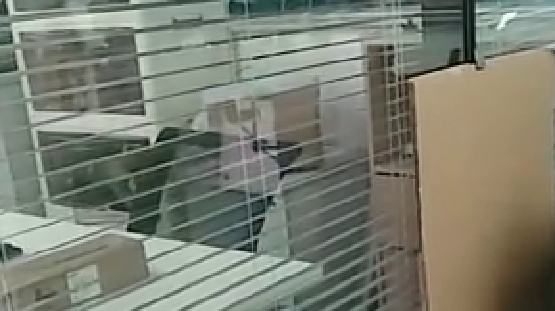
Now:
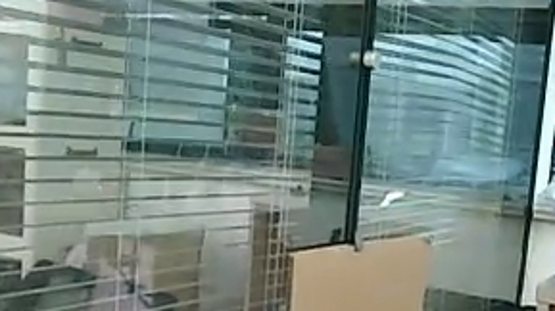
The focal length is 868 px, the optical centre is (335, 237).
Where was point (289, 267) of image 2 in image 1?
[410, 107]
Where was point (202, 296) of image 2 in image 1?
[326, 151]
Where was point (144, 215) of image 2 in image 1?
[258, 75]
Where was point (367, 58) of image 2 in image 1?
out of view
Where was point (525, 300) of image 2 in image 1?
out of view
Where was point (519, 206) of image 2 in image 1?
out of view
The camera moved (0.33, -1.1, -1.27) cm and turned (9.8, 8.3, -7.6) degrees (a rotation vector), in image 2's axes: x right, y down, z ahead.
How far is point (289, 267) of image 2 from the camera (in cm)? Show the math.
Match in image 1: (410, 107)
Lens distortion: small
Without the rotation = (410, 107) rotated by (-9.8, -8.3, 7.6) degrees = (290, 259)
Disparity in y = 259 − 267 = -8 px, too small to triangulate
Depth by eye ≈ 128.0 cm
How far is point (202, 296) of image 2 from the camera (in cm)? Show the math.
Match in image 1: (326, 151)
Lens distortion: small
Without the rotation = (326, 151) rotated by (-9.8, -8.3, 7.6) degrees = (201, 291)
Disparity in y = 291 − 296 = -5 px, too small to triangulate
Depth by eye ≈ 113.3 cm
